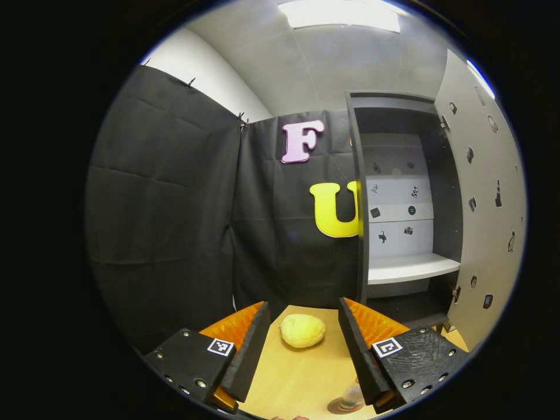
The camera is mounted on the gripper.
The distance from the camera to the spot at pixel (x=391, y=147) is 67.2cm.
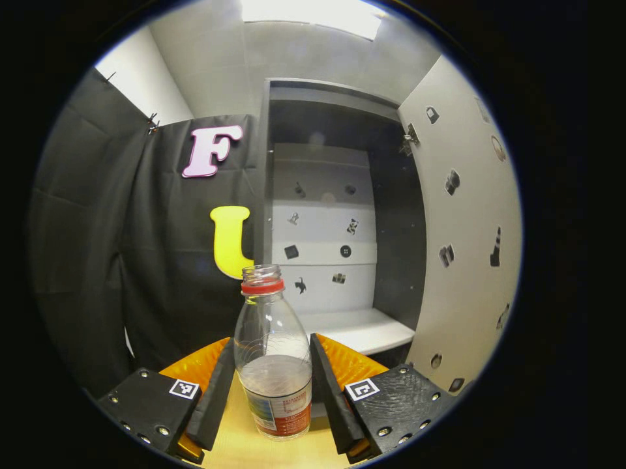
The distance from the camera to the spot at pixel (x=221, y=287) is 74.2cm.
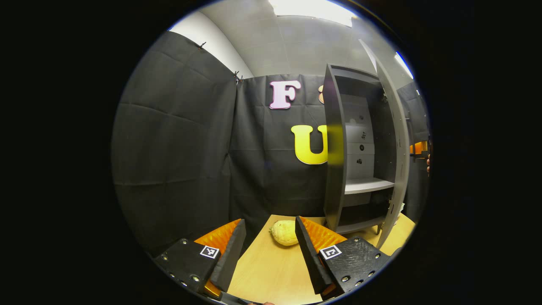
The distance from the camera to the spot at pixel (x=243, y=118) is 110.7cm.
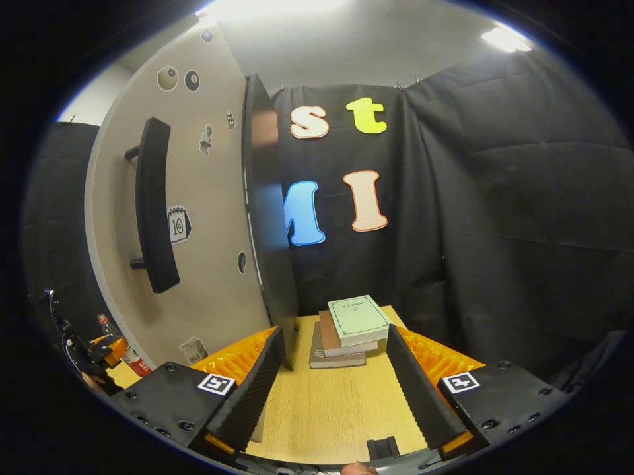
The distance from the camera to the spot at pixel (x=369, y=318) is 59.8cm.
